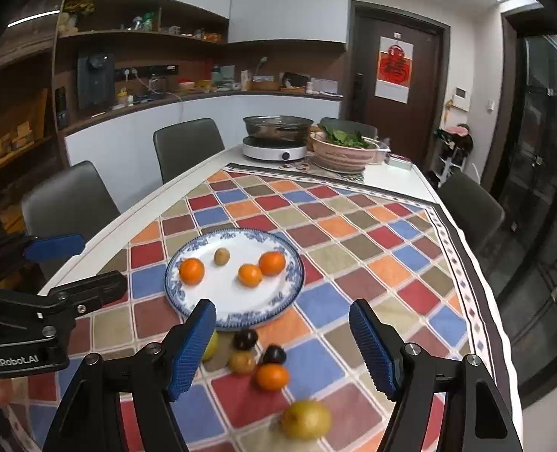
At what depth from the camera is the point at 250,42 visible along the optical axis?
1566mm

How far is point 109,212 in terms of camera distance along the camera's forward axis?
72.6 cm

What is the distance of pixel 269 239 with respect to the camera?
41.8cm

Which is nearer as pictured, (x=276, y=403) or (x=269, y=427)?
(x=269, y=427)

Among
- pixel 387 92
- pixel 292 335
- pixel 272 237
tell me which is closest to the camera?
pixel 292 335

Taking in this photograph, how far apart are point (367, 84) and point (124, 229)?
230.9 cm

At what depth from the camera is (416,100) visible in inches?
68.90

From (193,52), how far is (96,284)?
2.277 m

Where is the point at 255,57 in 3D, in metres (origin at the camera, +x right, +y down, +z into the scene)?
(-0.223, -1.635, 1.803)

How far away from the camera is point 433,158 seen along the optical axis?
5.959 ft

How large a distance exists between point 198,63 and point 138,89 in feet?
2.604

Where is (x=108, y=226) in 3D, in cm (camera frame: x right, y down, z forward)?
(-40.9, -0.5, 45.0)

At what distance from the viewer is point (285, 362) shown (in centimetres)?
23.9

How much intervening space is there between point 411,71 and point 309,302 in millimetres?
2421

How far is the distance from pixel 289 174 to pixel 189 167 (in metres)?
0.466

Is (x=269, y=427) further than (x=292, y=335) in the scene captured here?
No

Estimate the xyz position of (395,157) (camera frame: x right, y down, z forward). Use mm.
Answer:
(524, -316, 926)

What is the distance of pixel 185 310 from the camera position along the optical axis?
277mm

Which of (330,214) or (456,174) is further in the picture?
(456,174)

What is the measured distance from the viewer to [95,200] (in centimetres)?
67.5

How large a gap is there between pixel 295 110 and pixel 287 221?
1604 millimetres

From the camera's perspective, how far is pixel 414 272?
1.227 ft

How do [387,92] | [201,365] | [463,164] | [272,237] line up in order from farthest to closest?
[387,92] → [463,164] → [272,237] → [201,365]
